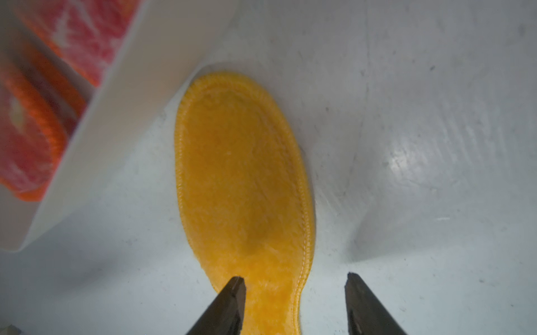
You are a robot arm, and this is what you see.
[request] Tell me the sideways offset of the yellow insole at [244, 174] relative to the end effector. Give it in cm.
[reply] Left 1.8 cm.
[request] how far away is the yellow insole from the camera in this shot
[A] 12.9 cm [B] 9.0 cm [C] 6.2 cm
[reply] [B] 9.0 cm
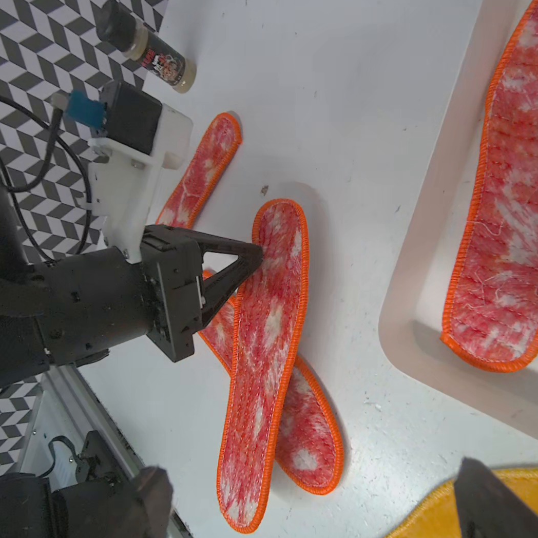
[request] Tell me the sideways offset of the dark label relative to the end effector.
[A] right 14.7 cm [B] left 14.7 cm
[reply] [B] left 14.7 cm
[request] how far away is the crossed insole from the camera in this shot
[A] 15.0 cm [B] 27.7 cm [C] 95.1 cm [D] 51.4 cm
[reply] [B] 27.7 cm
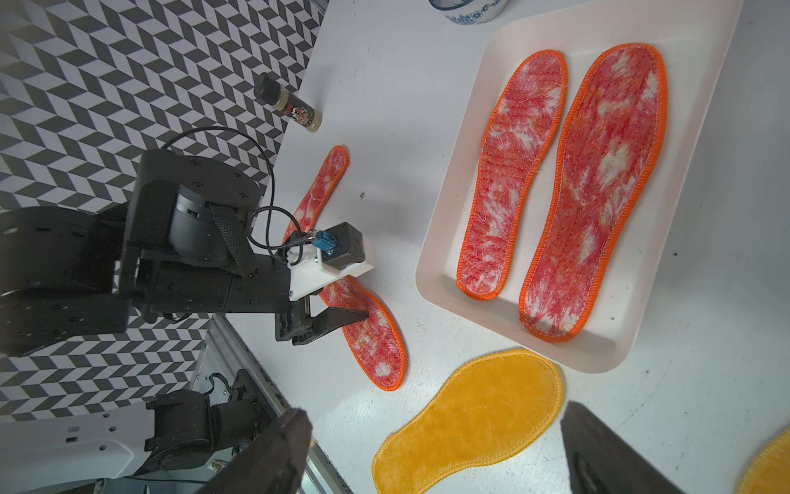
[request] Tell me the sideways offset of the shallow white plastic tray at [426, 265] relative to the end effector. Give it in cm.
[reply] Right 1.2 cm.
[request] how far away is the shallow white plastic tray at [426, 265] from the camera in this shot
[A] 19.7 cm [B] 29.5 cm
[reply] [B] 29.5 cm
